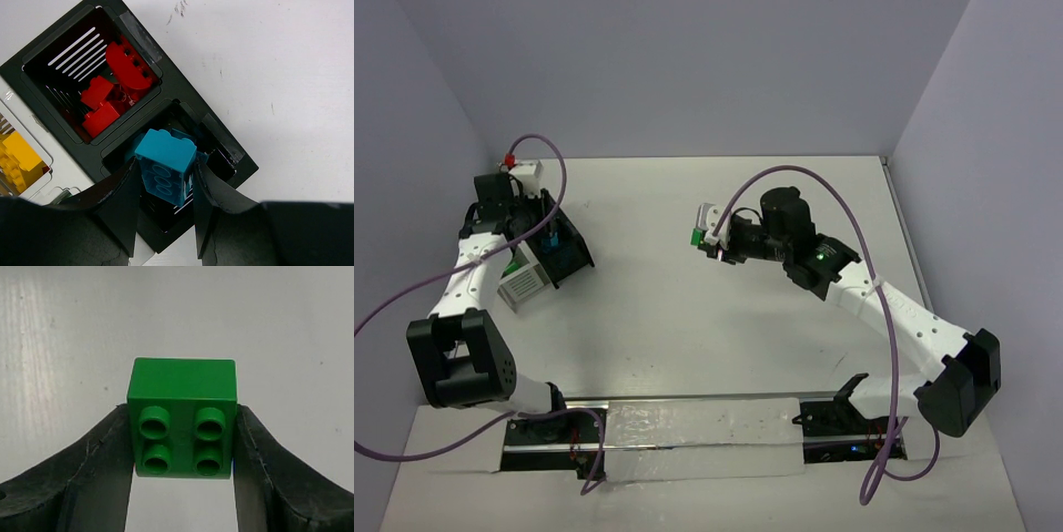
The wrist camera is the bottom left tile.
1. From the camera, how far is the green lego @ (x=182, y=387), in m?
0.132 m
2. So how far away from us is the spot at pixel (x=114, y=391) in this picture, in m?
0.421 m
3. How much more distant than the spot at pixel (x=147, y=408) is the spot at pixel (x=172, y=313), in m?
0.331 m
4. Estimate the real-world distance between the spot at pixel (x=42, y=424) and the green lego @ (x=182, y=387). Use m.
0.283 m
